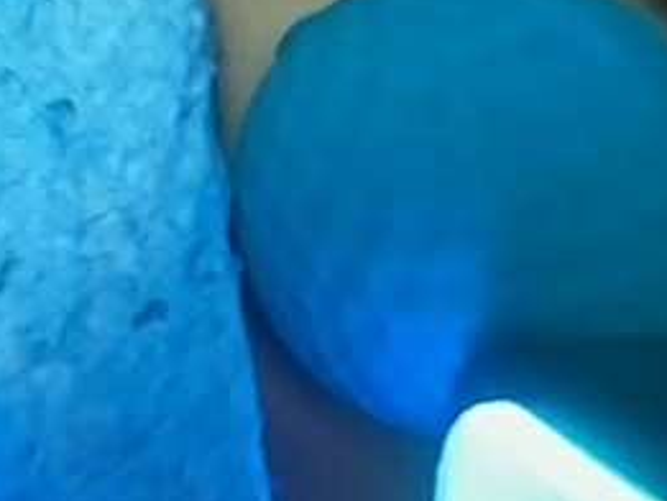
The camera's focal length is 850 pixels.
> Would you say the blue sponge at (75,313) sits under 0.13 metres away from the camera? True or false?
true
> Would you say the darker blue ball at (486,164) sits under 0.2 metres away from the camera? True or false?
true
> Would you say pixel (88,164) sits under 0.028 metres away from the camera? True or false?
false
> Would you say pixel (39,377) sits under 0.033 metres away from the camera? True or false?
false
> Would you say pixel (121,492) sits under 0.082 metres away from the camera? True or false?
true
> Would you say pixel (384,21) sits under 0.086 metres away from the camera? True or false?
true
